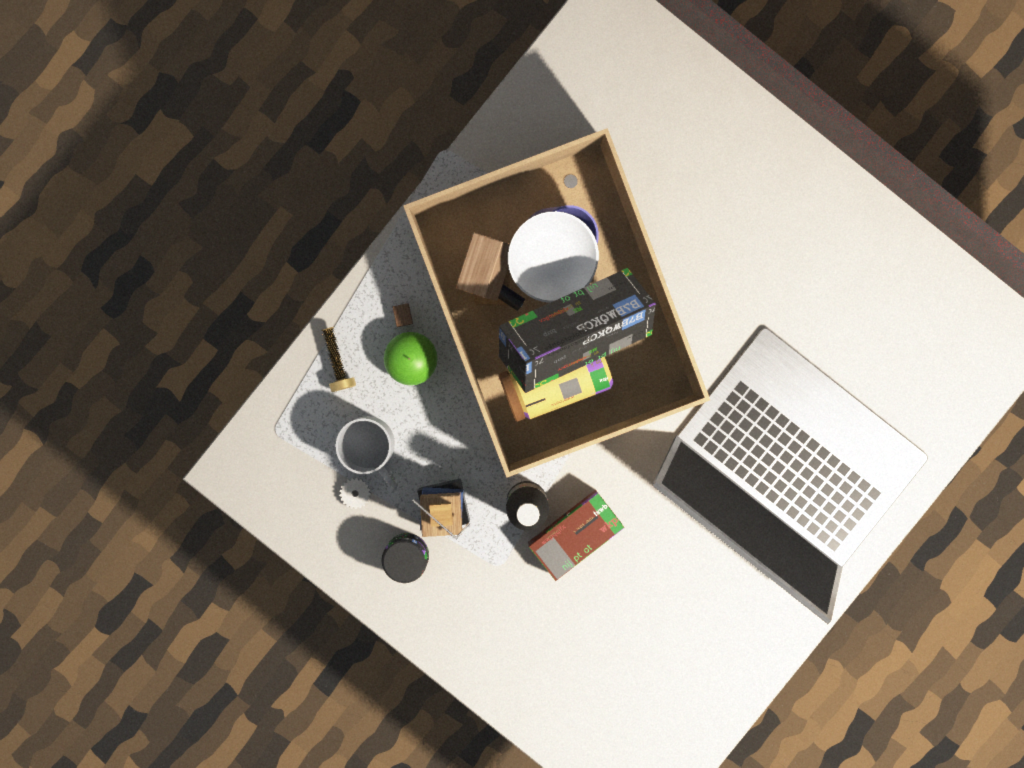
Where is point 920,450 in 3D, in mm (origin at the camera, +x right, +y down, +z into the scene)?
(594, 97, 3014)

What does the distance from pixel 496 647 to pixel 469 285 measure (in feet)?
1.786

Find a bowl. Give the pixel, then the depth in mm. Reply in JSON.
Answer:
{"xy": [553, 256], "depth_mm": 2897}

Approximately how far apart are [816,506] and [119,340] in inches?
51.96

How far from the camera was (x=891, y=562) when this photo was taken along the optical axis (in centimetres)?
365.0

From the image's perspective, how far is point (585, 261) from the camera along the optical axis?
2.895 m

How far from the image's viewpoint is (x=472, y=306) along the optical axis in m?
3.015

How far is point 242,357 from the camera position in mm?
3642

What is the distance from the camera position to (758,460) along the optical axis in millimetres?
3013

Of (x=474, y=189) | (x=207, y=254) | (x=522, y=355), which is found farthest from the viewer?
(x=207, y=254)

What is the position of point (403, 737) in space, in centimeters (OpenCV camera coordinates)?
(-19.2, 62.4, 365.7)

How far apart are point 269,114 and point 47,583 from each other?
0.913 metres

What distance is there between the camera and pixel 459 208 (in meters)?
3.012

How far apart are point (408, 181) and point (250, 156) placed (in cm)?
28.1

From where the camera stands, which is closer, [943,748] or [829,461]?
[829,461]

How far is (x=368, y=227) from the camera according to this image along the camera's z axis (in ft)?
11.934

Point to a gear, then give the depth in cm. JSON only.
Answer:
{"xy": [351, 497], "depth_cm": 301.0}

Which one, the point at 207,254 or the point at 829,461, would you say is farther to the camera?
the point at 207,254

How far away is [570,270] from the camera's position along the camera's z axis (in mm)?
2903
